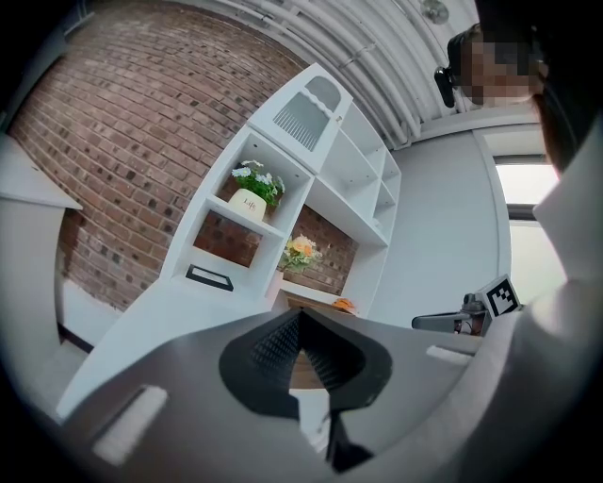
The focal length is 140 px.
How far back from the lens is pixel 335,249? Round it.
105 cm from the camera.
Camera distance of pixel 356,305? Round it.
Roughly 86 cm from the viewpoint.
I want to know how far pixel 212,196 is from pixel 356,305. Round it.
~97 cm
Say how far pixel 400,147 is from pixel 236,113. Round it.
Straight line: 171 cm.
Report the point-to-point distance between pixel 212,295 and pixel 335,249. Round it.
It comes to 87 cm.
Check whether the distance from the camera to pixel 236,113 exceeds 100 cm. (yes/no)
No.
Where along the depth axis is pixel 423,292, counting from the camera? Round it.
I'd estimate 82 cm.
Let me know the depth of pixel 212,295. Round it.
I'd say 34 cm.
